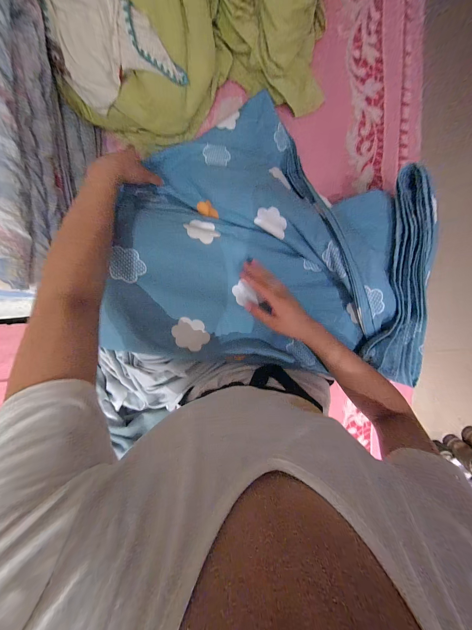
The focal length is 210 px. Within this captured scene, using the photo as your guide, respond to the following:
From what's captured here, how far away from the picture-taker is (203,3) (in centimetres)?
37.8

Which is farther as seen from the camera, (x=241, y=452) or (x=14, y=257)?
(x=14, y=257)

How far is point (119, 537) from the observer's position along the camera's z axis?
0.456 ft

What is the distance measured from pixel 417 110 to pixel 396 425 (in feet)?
2.573

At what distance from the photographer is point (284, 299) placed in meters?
0.383

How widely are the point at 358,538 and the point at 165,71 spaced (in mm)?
716

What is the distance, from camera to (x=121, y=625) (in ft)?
0.369

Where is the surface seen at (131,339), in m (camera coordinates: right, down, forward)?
(-0.189, 0.045, 0.388)

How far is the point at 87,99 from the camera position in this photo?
1.408ft

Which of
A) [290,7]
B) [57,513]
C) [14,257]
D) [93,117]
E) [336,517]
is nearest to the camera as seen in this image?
[57,513]

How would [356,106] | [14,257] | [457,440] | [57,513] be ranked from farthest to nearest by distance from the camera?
[457,440]
[356,106]
[14,257]
[57,513]

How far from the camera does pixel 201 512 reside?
0.518 feet

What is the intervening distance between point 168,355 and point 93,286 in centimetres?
17.8

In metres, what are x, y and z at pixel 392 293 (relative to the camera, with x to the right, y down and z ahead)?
(0.282, -0.039, 0.387)

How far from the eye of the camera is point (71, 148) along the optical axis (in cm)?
44.7

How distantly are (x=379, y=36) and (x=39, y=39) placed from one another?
724 millimetres

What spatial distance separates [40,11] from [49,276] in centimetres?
46.2

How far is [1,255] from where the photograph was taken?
11.17 inches

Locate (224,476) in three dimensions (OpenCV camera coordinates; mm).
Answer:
(-10, 138, 184)

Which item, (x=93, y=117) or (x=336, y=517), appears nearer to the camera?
(x=336, y=517)

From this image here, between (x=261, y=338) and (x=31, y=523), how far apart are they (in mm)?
357

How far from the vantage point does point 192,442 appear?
20.9cm

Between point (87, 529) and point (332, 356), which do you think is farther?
point (332, 356)
